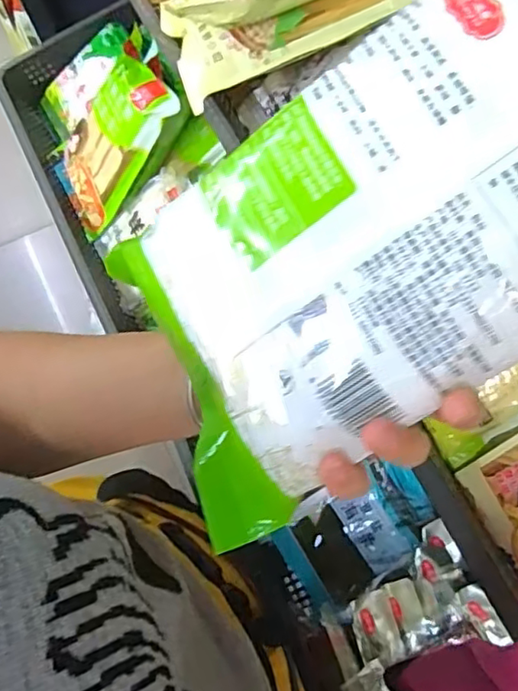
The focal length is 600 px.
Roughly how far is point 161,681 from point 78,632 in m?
0.056

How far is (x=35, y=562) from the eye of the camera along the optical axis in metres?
0.240

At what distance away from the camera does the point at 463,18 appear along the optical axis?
19.8 cm

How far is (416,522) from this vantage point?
2.207ft

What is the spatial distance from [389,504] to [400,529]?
0.099ft

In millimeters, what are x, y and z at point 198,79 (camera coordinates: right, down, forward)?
(-49, -238, 537)

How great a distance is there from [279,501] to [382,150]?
0.148 metres

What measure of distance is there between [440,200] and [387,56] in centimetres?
5.9

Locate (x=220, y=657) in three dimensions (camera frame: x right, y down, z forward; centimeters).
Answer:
(-1.8, 17.3, 34.3)

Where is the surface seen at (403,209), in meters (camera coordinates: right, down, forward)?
(0.052, -0.047, 0.204)

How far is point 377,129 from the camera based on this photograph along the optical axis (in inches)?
8.24

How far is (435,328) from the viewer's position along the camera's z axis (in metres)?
0.201

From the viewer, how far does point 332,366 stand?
21.9 cm

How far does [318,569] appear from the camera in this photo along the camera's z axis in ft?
2.319

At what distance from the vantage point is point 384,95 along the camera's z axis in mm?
209

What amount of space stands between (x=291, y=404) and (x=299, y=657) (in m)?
0.562

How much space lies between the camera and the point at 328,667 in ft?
2.188
